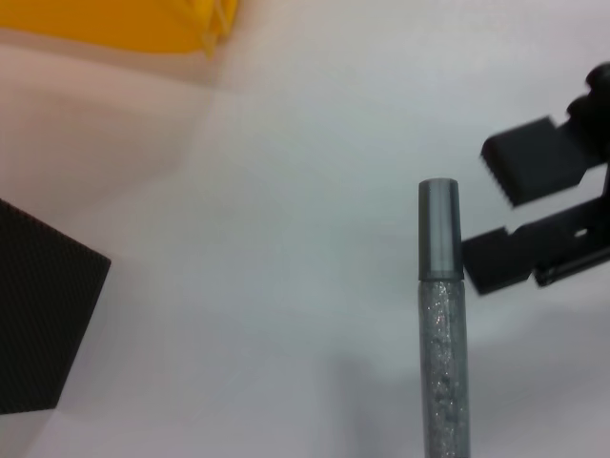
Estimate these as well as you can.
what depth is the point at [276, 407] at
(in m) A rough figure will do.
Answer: I'd say 0.25 m.
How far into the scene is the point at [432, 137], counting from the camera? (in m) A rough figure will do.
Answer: Its depth is about 0.28 m.
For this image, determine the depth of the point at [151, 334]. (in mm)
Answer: Around 259 mm.
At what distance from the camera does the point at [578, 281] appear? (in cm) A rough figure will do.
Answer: 26 cm.
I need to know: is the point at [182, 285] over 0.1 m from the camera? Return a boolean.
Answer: True
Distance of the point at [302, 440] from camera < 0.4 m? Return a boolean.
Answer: True
